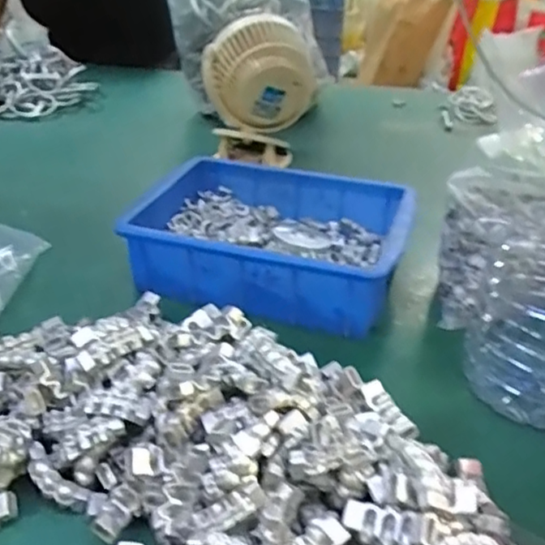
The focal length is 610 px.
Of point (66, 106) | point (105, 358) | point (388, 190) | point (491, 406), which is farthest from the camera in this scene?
point (66, 106)

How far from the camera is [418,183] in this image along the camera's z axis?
1042mm

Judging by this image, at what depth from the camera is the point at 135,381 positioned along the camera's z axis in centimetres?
38.3

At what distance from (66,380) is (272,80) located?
513 mm

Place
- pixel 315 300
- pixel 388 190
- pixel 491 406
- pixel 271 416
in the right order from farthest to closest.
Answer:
pixel 388 190
pixel 315 300
pixel 491 406
pixel 271 416

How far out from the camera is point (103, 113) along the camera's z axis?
1.04m

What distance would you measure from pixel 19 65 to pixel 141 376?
81.6 centimetres

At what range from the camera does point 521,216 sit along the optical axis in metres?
0.54

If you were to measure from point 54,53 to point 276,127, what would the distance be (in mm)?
479

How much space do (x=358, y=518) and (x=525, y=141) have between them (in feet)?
1.13

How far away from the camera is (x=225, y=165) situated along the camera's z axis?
653 mm

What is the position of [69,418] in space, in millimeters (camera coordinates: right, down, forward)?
(-127, 91, 384)

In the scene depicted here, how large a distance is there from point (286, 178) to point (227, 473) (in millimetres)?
387

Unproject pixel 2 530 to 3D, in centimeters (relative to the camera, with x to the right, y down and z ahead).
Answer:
(-15.8, 15.1, 35.9)

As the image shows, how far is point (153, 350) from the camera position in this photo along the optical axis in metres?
0.40

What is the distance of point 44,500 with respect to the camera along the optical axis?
1.226ft

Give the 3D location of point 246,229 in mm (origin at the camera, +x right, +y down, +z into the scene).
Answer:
(-26, -41, 596)

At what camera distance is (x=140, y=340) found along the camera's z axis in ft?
1.33

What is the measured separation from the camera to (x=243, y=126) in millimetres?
810

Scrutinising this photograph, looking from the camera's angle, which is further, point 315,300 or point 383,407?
point 315,300

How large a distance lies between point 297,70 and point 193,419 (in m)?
0.55

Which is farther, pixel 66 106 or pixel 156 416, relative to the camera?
pixel 66 106

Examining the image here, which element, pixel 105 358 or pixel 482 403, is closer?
pixel 105 358
